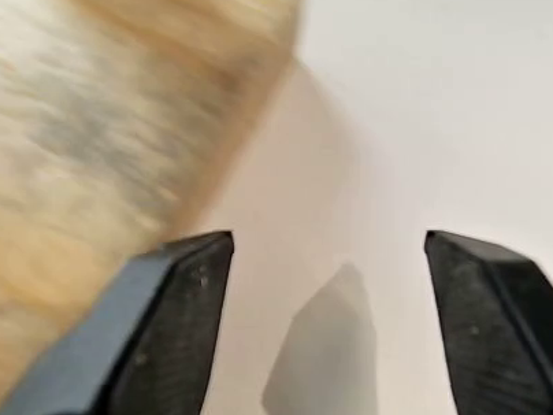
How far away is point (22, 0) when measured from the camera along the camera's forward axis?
0.123 meters

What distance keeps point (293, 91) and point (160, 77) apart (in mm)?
48

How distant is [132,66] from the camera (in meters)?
0.118

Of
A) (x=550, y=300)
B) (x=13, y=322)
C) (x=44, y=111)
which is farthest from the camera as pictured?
(x=44, y=111)

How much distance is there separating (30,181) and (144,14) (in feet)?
0.197

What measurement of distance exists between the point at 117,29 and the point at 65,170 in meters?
0.047

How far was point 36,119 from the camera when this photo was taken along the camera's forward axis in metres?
0.106

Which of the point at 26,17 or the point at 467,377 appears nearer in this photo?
the point at 467,377

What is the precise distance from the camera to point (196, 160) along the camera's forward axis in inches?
4.20

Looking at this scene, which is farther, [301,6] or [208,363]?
[301,6]

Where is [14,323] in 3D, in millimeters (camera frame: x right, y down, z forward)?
(-50, 23, 85)

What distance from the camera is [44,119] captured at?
0.107 m

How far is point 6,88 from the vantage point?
109 millimetres

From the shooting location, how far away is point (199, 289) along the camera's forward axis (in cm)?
8.0

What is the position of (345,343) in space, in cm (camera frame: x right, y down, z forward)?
(1.9, 3.6, 10.8)

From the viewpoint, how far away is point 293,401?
0.330ft

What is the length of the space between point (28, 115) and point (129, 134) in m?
0.023

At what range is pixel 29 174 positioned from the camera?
0.326 ft

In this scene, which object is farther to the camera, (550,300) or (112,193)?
(112,193)

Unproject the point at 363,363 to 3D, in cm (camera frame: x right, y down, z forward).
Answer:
(2.3, 4.1, 10.7)

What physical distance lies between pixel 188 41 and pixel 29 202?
62 millimetres

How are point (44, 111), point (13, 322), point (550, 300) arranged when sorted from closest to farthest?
1. point (550, 300)
2. point (13, 322)
3. point (44, 111)

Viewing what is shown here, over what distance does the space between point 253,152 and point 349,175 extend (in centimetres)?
3.2
